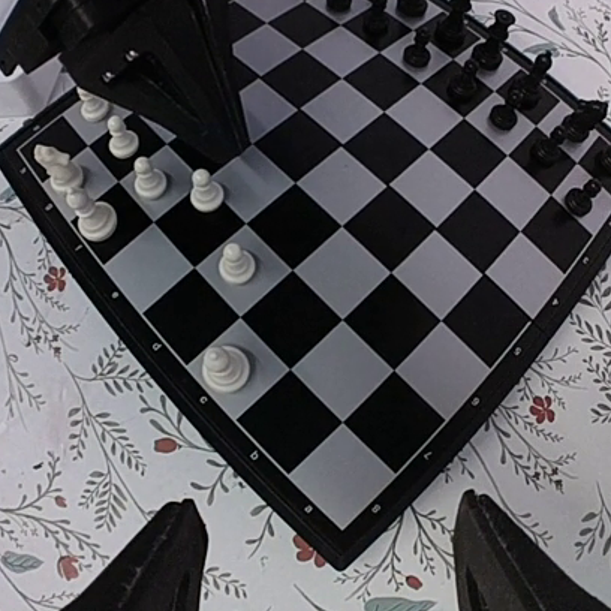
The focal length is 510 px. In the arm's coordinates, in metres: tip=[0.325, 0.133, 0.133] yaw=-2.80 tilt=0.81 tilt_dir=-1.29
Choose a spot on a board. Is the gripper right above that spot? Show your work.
Board: pixel (426, 259)
Going straight down, the gripper lands at: (309, 488)
Error right in the picture ~ 0.055 m
Error up in the picture ~ 0.099 m
Picture right, in the arm's axes = (cos(yaw), sin(yaw)) = (cos(-2.80), sin(-2.80)) = (-0.942, -0.335)
Picture up, in the arm's axes = (-sin(yaw), cos(yaw)) = (0.335, -0.942)
Move = error right * picture right + error up * picture up = 0.055 * (-0.942, -0.335) + 0.099 * (0.335, -0.942) = (-0.019, -0.112) m
New position = tip + move = (0.325, 0.133) + (-0.019, -0.112) = (0.306, 0.021) m
Length of the move = sqrt((-0.019)**2 + (-0.112)**2) = 0.114 m
Lined up (within 0.02 m)? 0.114 >= 0.02, so no
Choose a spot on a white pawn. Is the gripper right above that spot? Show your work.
White pawn: pixel (225, 367)
Going straight down, the gripper lands at: (309, 488)
Error right in the picture ~ -0.034 m
Error up in the picture ~ 0.049 m
Picture right, in the arm's axes = (cos(yaw), sin(yaw)) = (cos(-2.80), sin(-2.80)) = (-0.942, -0.335)
Picture up, in the arm's axes = (-sin(yaw), cos(yaw)) = (0.335, -0.942)
Move = error right * picture right + error up * picture up = -0.034 * (-0.942, -0.335) + 0.049 * (0.335, -0.942) = (0.048, -0.035) m
New position = tip + move = (0.325, 0.133) + (0.048, -0.035) = (0.373, 0.098) m
Length of the move = sqrt(0.048**2 + (-0.035)**2) = 0.059 m
Lined up (within 0.02 m)? 0.059 >= 0.02, so no
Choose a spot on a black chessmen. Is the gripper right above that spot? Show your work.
Black chessmen: pixel (412, 3)
Going straight down, the gripper lands at: (309, 488)
Error right in the picture ~ 0.068 m
Error up in the picture ~ 0.266 m
Picture right, in the arm's axes = (cos(yaw), sin(yaw)) = (cos(-2.80), sin(-2.80)) = (-0.942, -0.335)
Picture up, in the arm's axes = (-sin(yaw), cos(yaw)) = (0.335, -0.942)
Move = error right * picture right + error up * picture up = 0.068 * (-0.942, -0.335) + 0.266 * (0.335, -0.942) = (0.025, -0.273) m
New position = tip + move = (0.325, 0.133) + (0.025, -0.273) = (0.350, -0.140) m
Length of the move = sqrt(0.025**2 + (-0.273)**2) = 0.274 m
Lined up (within 0.02 m)? 0.274 >= 0.02, so no
